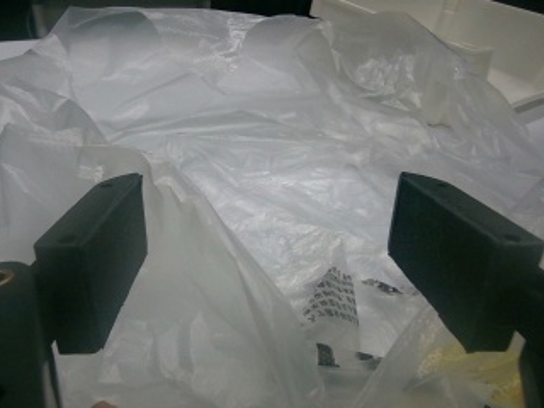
### Which one is deeper in the image, the spot at (543, 390) or the spot at (296, 242)?
the spot at (296, 242)

### Point to any bag, then give the depth in mm.
(240, 170), 257 millimeters

